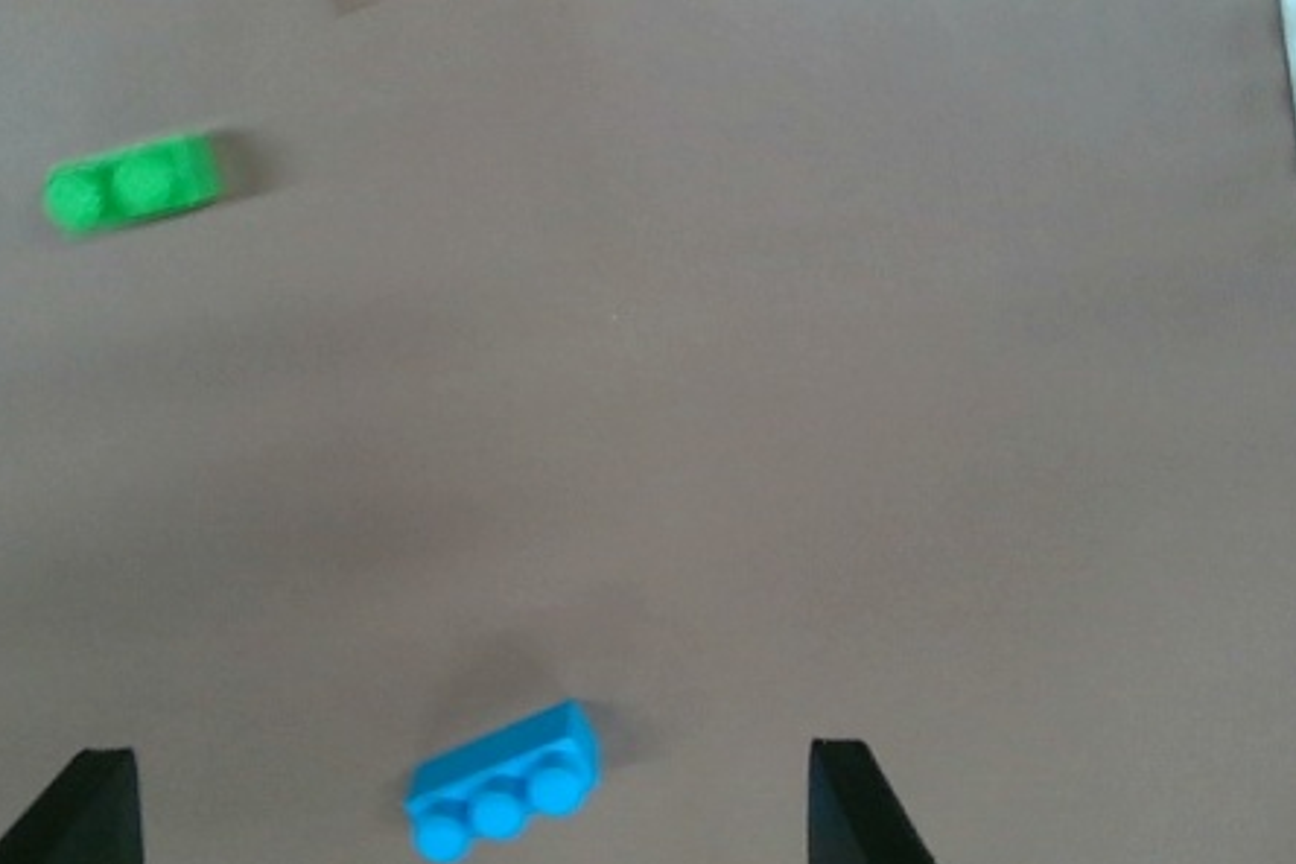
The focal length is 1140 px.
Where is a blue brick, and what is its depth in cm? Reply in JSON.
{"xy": [500, 777], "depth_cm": 56.7}
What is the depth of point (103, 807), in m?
0.137
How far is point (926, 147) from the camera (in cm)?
53.1
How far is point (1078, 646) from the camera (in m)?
0.585
